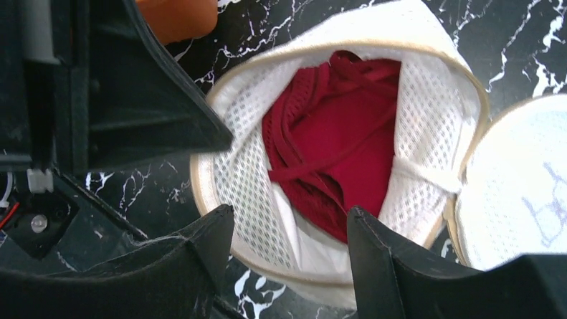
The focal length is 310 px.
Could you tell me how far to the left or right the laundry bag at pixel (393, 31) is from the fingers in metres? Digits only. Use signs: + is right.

0.053

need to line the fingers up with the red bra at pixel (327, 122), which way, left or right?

right

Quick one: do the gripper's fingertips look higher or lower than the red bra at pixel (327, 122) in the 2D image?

lower

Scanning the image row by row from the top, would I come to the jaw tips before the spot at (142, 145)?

no

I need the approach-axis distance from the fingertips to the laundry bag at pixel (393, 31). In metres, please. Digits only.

0.069

